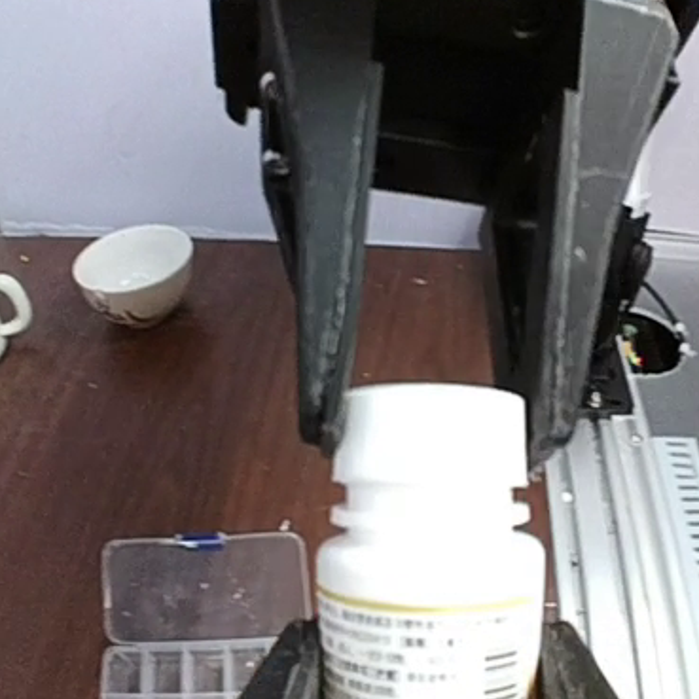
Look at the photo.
From the gripper's fingertips, is the white cap at pixel (x=457, y=436) farther than 2 cm away in a straight line?
Answer: Yes
To land on the bottle at pixel (x=429, y=584), should the white cap at pixel (x=457, y=436) move up or down on screen?
Answer: Down
